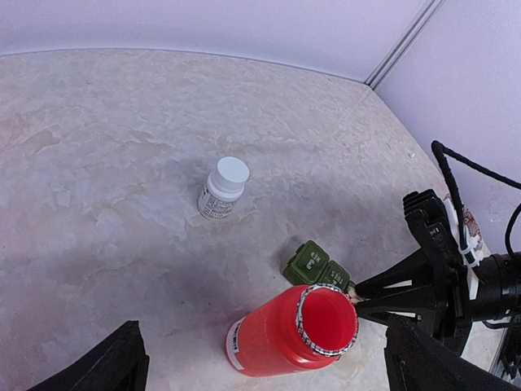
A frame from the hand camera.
1. Tell me: left or right, which way does the small white bottle seen at (223, 189) have to move in this photo to be in line with the gripper? Answer in JSON.
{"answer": "right"}
2. Please state how far the small white bottle seen at (223, 189) has to travel left/right, up/down and forward/back, in directions relative to the camera, to get to the red pill bottle seen at (299, 333). [cm] Count left and up and forward as positive. Answer in JSON.
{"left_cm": -5.0, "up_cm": -7.4, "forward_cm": -10.8}
